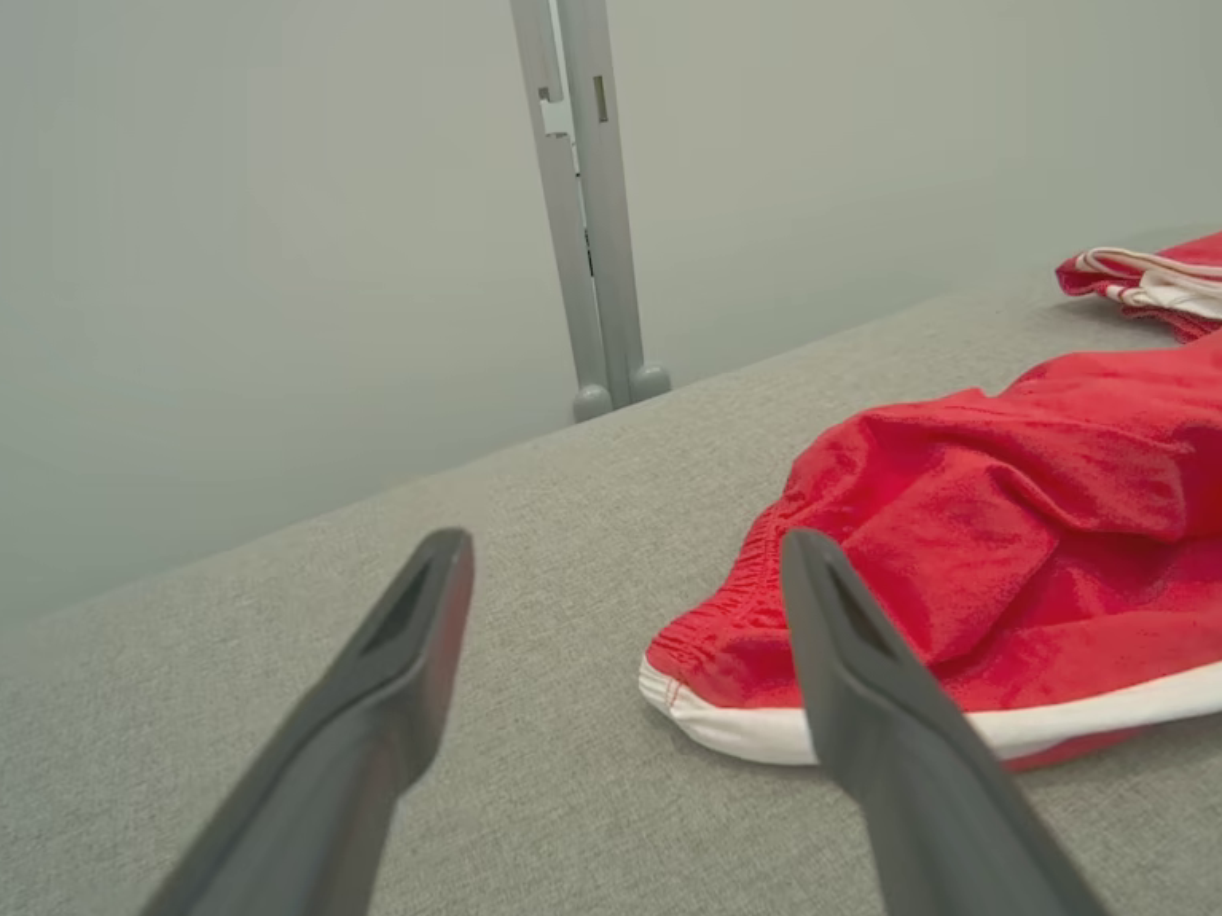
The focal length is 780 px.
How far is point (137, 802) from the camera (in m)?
0.261
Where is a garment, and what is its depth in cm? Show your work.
Position in the image: (1122, 559)
Edge pixels: (997, 395), (1094, 746)
Size in pixels = √((1094 − 997)² + (746 − 395)²) = 364 px
Actual size ≈ 10.8 cm
Depth = focal length × actual size ÷ size in pixels = 780 × 10.8 ÷ 364 = 23.1 cm
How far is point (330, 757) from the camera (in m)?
0.072
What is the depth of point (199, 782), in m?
0.262
